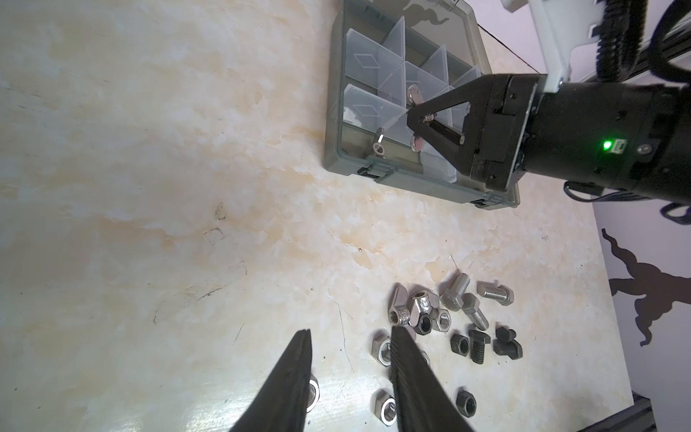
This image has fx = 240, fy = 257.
As seen in the photo, from the gripper the black nut near 466,405 is off to the right.
Decreasing the gripper's distance from the silver nut near 382,342 requires a lateral move to the right.
best vertical move in the frame to get away from the black nut near 466,405: up
